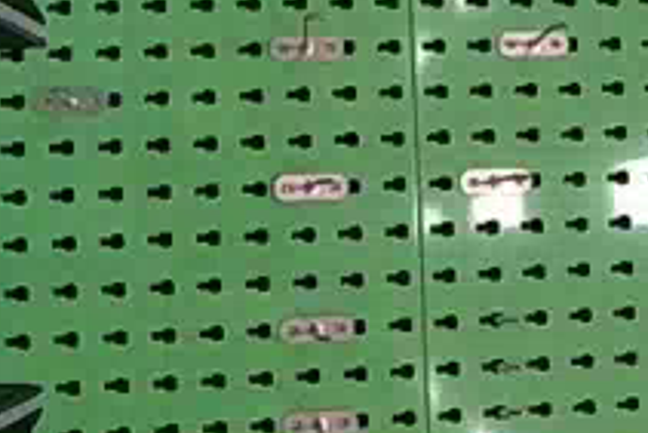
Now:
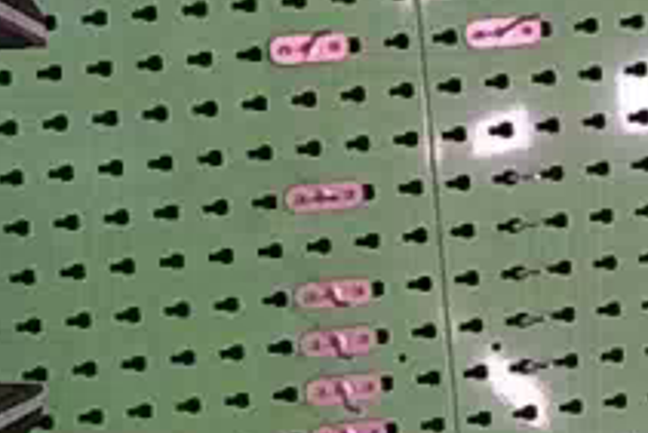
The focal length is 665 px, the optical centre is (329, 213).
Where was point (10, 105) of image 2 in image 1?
[22, 224]
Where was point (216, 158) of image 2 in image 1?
[215, 283]
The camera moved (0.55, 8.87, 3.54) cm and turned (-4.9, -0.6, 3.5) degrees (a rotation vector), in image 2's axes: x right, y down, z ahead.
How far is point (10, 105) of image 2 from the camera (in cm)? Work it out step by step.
In image 1: (22, 224)
Lens distortion: small
With the camera's turn undone = (22, 224) rotated by (4.9, 0.6, -3.5) degrees = (30, 186)
Shift in y = 186 − 105 = 81 px
Pixels from centre = 186 − 213 = -27 px
Depth = (focal length × move down − pixels from centre × move ahead) / shift = (665 × 8.87 − (-27) × 3.54) / 81 = (5898.55 − (-95.58)) / 81 = 5994.13 / 81 = 74.0 cm
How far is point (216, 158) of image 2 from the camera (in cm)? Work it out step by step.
In image 1: (215, 283)
Lens distortion: small
With the camera's turn undone = (215, 283) rotated by (4.9, 0.6, -3.5) degrees = (226, 232)
Shift in y = 232 − 158 = 74 px
Pixels from centre = 232 − 213 = 19 px
Depth = (focal length × move down − pixels from centre × move ahead) / shift = (665 × 8.87 − 19 × 3.54) / 74 = (5898.55 − 67.26) / 74 = 5831.29 / 74 = 78.8 cm
